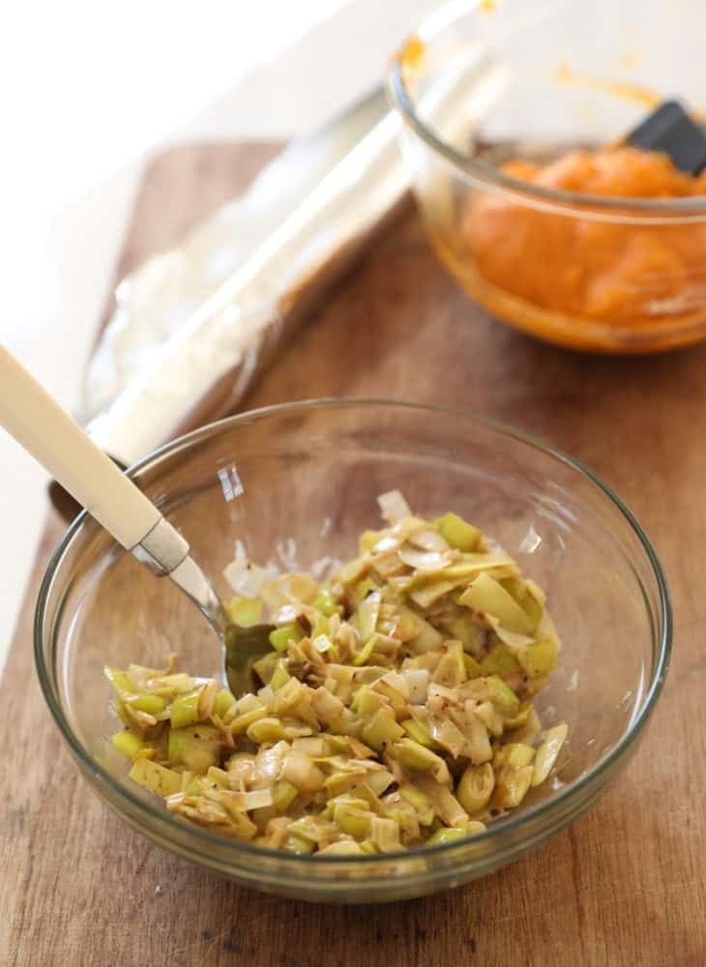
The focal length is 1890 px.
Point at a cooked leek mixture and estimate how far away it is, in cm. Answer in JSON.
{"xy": [362, 700], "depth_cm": 58.0}
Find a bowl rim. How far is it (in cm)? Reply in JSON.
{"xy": [416, 851], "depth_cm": 51.6}
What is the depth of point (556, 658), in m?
0.620
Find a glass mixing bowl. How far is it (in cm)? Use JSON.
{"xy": [320, 516], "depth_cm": 68.5}
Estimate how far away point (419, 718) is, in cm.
58.5
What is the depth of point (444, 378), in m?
0.773
